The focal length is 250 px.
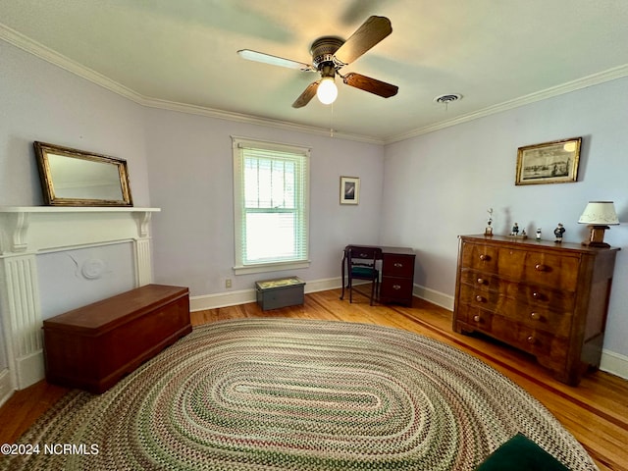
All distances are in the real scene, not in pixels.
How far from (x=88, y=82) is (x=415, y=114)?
10.6 ft

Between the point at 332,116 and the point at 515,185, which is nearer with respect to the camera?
the point at 515,185

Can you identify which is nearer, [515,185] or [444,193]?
[515,185]

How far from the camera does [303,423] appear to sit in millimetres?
1474

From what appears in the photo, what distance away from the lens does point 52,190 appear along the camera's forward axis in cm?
181

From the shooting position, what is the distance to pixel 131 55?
6.01 ft

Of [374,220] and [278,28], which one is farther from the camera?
[374,220]

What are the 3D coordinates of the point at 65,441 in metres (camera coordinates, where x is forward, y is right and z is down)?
(1.34, -1.35, 1.12)

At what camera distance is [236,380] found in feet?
6.00

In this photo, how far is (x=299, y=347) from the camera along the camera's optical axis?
7.50ft

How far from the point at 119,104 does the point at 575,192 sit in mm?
4248

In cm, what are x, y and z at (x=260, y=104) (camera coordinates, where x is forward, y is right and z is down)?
(270, -59, -144)

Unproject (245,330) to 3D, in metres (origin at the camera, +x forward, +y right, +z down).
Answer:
(2.59, -0.72, 0.99)

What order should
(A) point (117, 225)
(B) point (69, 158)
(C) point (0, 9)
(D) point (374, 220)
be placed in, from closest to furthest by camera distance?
(C) point (0, 9) → (B) point (69, 158) → (A) point (117, 225) → (D) point (374, 220)

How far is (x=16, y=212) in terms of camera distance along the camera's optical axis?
5.15 feet

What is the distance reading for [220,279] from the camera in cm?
314

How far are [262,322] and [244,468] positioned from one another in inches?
62.2

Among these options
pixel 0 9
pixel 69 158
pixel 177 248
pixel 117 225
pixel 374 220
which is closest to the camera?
pixel 0 9

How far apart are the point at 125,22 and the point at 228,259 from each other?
2.32 meters

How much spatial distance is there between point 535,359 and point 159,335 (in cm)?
327

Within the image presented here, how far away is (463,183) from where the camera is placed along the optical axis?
9.93 ft

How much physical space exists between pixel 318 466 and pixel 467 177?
3146 mm

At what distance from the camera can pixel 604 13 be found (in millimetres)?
1365
